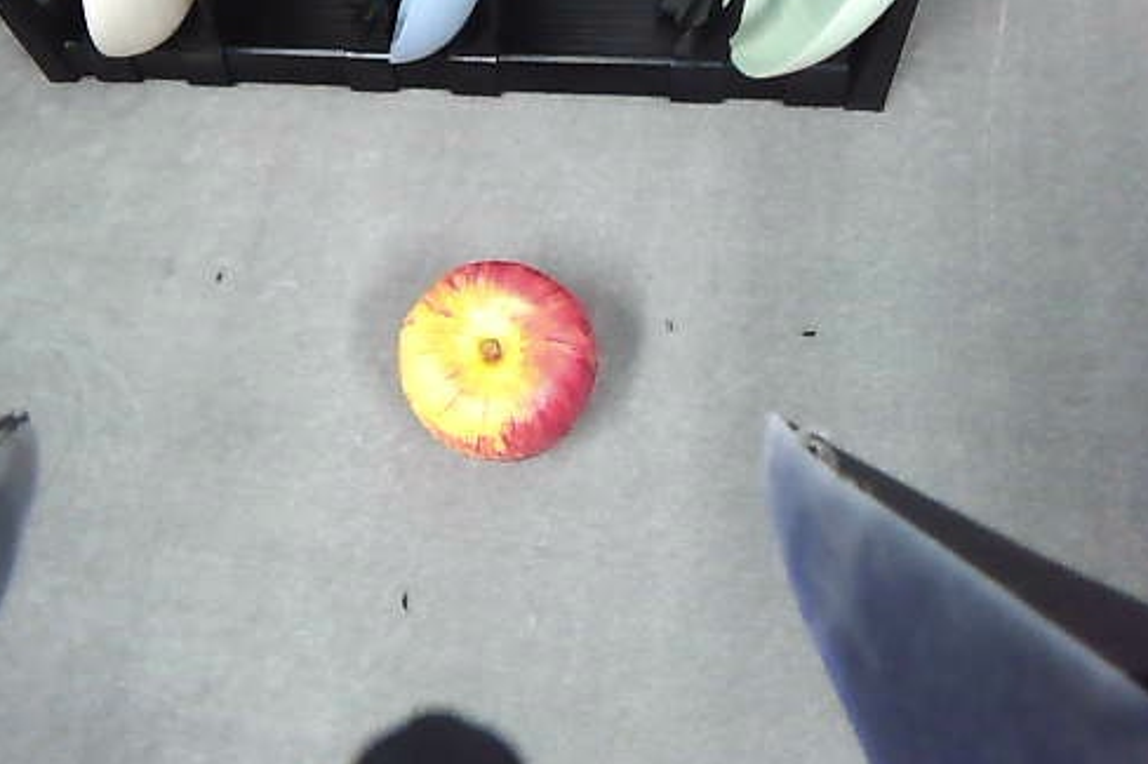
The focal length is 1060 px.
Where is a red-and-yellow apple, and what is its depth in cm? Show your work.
Position in the image: (497, 353)
Edges: (430, 291), (568, 429)
Size in the image = √((568 - 430)² + (429 - 291)²) = 195 px
True size ≈ 6.8 cm
Depth = focal length × true size / size in the image = 1060 × 6.8 / 195 = 37.0 cm
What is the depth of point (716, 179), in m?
0.456
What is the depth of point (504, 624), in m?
0.383
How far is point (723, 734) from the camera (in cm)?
35.5
